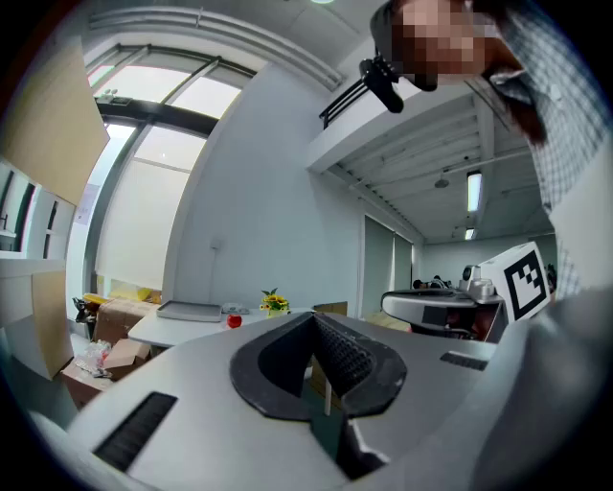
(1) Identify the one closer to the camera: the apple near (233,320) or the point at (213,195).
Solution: The apple near (233,320).
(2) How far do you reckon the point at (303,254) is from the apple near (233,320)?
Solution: My estimate is 1.01 m.
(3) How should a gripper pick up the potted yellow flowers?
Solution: Grip the pot gently, keeping it upright.
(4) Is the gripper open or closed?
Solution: The gripper looks open, with a gap between its jaws.
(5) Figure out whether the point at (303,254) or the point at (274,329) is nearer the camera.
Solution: The point at (274,329) sits closer.
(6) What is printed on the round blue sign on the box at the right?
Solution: It's a square black-and-white marker, not a round blue sign.
